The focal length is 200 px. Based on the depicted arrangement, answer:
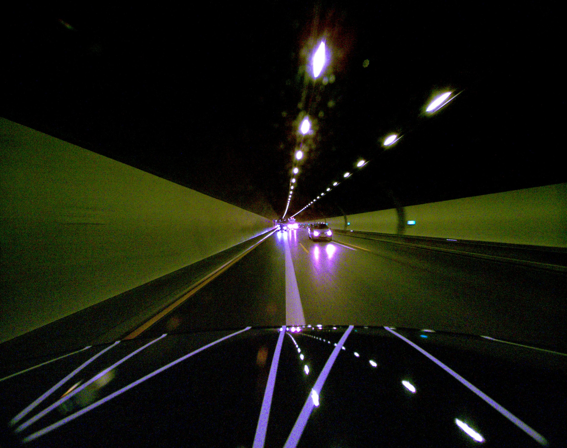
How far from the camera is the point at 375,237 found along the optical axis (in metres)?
16.2

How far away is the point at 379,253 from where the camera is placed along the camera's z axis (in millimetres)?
9733

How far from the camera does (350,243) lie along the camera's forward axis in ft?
47.6

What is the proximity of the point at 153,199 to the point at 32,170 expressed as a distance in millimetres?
2866

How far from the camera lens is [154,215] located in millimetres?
6059

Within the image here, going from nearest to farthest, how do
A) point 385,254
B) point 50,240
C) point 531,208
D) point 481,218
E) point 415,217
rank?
point 50,240
point 385,254
point 531,208
point 481,218
point 415,217

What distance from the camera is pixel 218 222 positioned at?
461 inches

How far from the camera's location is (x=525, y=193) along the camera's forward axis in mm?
10494

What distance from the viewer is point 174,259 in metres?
6.75

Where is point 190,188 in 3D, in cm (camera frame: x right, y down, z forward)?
(-373, -151, 786)

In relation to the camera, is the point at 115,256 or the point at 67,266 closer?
the point at 67,266

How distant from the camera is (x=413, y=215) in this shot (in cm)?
1991

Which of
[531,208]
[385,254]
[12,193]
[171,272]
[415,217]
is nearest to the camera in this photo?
[12,193]

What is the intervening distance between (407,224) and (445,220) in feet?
16.5

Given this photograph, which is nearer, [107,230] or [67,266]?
[67,266]

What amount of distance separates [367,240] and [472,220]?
6.84m

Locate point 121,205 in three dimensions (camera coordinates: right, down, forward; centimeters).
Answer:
(-394, -51, 481)

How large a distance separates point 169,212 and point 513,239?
17228mm

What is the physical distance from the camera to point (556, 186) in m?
9.25

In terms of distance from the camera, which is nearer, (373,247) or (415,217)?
(373,247)

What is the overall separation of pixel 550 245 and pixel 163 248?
55.3 ft

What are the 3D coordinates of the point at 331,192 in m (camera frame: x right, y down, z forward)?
(8.69, -6.25, 36.51)

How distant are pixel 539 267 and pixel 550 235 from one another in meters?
6.76
